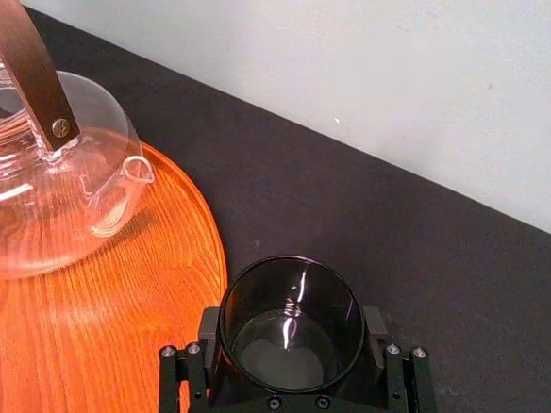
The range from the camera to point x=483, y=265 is 10.0 inches.
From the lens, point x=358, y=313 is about 6.8 inches away.
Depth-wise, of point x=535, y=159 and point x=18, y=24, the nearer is point x=18, y=24.
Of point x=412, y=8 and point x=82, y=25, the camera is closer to point x=412, y=8.
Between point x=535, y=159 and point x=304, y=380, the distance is 8.7 inches.
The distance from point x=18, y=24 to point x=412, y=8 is 8.9 inches.
